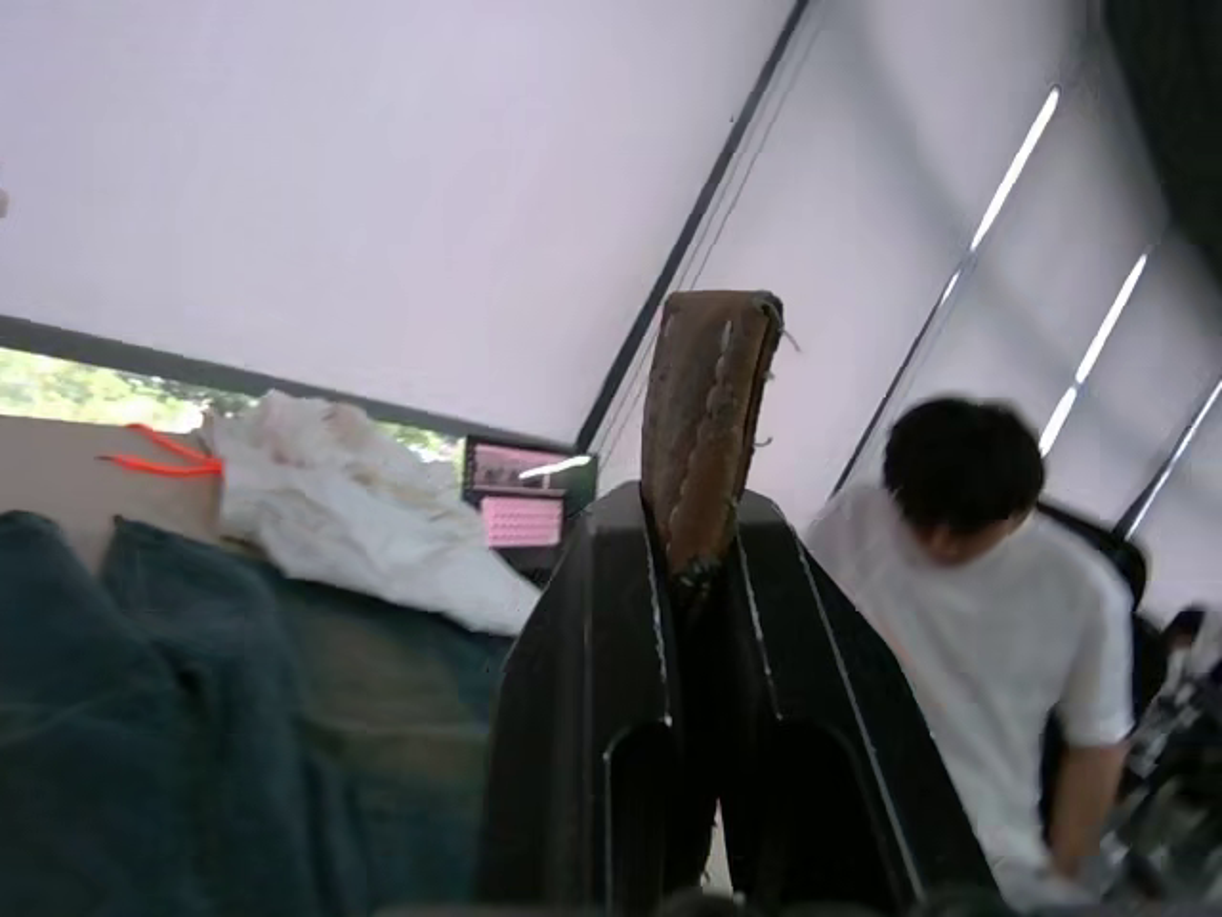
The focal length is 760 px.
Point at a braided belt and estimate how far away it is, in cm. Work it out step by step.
Location: (711, 430)
Edge pixels: (666, 558), (730, 290)
Size in pixels = √((730 - 666)² + (558 - 290)²) = 276 px
Actual size ≈ 2.7 cm
Distance = focal length · actual size / size in pixels = 760 · 2.7 / 276 = 7.4 cm
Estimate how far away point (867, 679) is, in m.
0.063
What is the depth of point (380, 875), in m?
0.297
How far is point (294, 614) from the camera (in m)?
0.445
